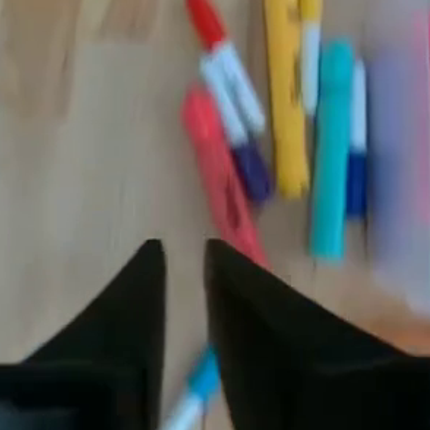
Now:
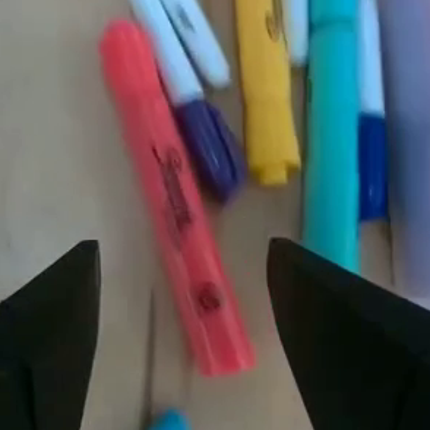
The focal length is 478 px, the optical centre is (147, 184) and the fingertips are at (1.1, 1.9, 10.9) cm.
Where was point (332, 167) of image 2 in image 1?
[328, 189]
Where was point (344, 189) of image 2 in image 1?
[335, 203]
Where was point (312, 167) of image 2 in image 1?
[316, 188]
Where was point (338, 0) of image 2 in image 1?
[338, 75]
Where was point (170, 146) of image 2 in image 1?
[228, 176]
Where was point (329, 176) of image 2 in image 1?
[326, 195]
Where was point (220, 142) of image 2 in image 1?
[259, 173]
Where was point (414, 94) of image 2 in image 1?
[386, 137]
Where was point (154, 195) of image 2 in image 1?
[217, 207]
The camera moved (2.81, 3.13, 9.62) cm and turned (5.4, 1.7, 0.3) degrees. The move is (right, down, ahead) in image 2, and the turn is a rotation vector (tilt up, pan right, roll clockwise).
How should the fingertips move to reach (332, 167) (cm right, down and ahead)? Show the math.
Match in image 1: (328, 189)
Lens distortion: small
Corrected for the turn = (328, 189) rotated by (-5.4, -1.7, -0.3) degrees = (313, 233)
Shift in y = 233 - 167 = 66 px
Pixels from centre = 233 - 184 = 49 px
Depth = (focal length × move down - pixels from centre × move ahead) / shift = (478 × 3.13 - 49 × 9.62) / 66 = (1496.14 - 471.38) / 66 = 1024.76 / 66 = 15.5 cm
Right of the camera = (x - centre x) × depth / focal length = (332 - 147) × 15.5 / 478 = 6.0 cm
Down from the camera = (y - centre y) × depth / focal length = (167 - 184) × 15.5 / 478 = -0.6 cm
Offset = (right, down, depth) - fingertips = (6.0, -0.6, 15.5) - (1.1, 1.9, 10.9) = (4.9, -2.5, 4.6) cm
Between the fingers? no
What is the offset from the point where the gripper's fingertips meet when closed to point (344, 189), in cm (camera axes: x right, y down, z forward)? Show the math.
Match in image 1: (335, 203)
Lens distortion: small
Corrected for the turn = (335, 203) rotated by (-5.4, -1.7, -0.3) degrees = (320, 247)
Shift in y = 247 - 189 = 58 px
Pixels from centre = 247 - 184 = 63 px
Depth = (focal length × move down - pixels from centre × move ahead) / shift = (478 × 3.13 - 63 × 9.62) / 58 = (1496.14 - 606.06) / 58 = 890.08 / 58 = 15.3 cm
Right of the camera = (x - centre x) × depth / focal length = (344 - 147) × 15.3 / 478 = 6.3 cm
Down from the camera = (y - centre y) × depth / focal length = (189 - 184) × 15.3 / 478 = 0.2 cm
Offset = (right, down, depth) - fingertips = (6.3, 0.2, 15.3) - (1.1, 1.9, 10.9) = (5.2, -1.7, 4.4) cm
Between the fingers? no
